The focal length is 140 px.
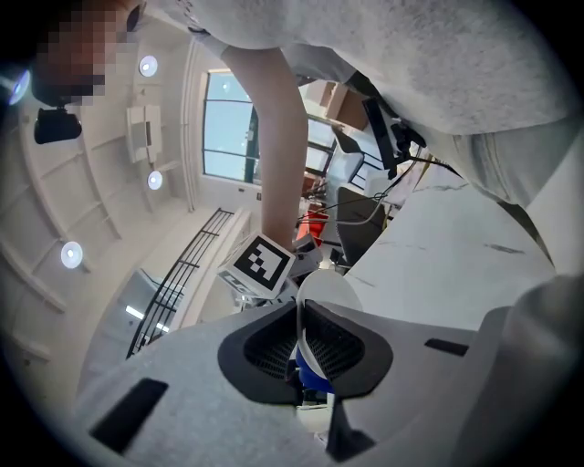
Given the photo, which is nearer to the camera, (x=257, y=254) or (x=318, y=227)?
(x=257, y=254)

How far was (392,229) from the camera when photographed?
1.239ft

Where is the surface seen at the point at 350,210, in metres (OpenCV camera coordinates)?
(0.270, -0.114, 0.661)

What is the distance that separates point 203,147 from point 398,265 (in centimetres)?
582.6

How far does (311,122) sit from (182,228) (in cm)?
533.7

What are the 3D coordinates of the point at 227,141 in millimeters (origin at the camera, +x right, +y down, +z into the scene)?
(-2247, -2972, 3742)

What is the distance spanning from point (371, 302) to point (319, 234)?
166.9 centimetres

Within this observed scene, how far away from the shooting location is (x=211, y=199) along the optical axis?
15.812 ft

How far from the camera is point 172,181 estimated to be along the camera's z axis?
13.544 feet

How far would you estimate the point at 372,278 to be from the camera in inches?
15.73

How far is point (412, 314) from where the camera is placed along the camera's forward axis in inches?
8.79

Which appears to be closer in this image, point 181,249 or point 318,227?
point 318,227

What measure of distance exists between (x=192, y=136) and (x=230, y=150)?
1369 millimetres

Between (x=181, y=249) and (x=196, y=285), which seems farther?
(x=181, y=249)

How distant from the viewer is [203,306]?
2456 mm

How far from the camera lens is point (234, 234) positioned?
4.076 meters

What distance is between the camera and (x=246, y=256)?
0.162 meters

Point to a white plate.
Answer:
(329, 295)
